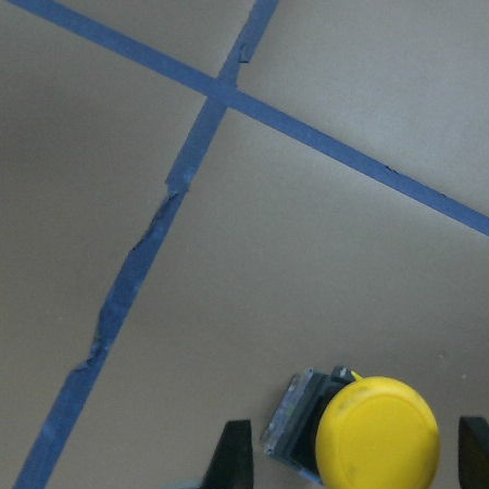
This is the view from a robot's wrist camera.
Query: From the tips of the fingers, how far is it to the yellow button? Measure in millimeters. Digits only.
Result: 20
